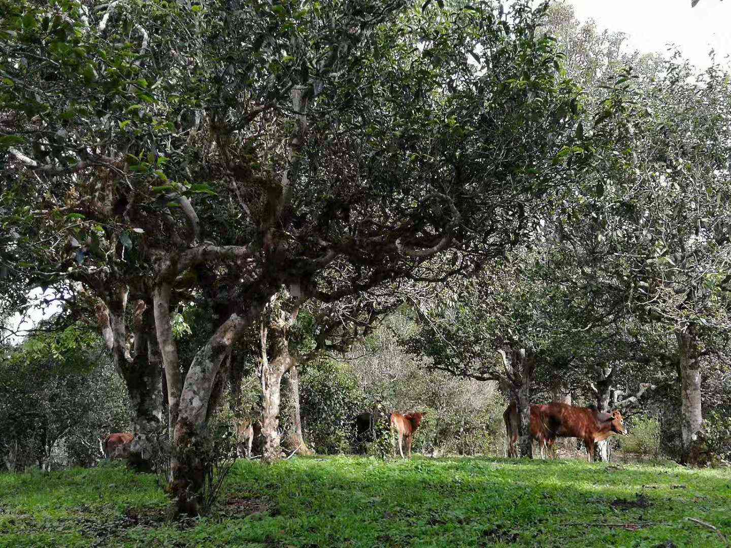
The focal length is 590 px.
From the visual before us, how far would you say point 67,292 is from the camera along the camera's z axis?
677 inches

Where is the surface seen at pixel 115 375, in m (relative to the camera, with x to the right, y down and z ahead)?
(-13.78, 5.60, 32.53)

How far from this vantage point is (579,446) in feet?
118

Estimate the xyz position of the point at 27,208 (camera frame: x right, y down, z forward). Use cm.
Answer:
(-460, -89, 801)

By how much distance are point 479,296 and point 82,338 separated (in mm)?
15137

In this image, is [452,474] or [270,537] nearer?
[270,537]

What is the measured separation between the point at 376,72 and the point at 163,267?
16.6 feet

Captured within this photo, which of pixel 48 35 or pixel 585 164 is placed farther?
pixel 585 164

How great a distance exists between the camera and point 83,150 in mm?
6957

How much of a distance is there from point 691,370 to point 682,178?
23.8ft

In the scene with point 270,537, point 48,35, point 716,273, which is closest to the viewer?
point 48,35

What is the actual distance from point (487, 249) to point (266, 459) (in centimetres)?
1068

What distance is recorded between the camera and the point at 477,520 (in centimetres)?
954

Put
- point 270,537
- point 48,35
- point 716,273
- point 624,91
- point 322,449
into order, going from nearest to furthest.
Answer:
point 48,35 < point 270,537 < point 624,91 < point 716,273 < point 322,449

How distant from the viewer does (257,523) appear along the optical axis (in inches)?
364

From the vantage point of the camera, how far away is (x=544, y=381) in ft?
94.6

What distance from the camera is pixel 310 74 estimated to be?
8117 millimetres

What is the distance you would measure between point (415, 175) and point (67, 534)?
25.2 feet

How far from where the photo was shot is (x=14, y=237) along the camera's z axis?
19.4 ft

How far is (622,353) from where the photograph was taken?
75.3 feet

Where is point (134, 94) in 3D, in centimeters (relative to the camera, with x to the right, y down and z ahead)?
(-244, -190, 622)

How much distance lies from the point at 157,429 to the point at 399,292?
714 cm

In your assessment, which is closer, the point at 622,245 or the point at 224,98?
the point at 224,98
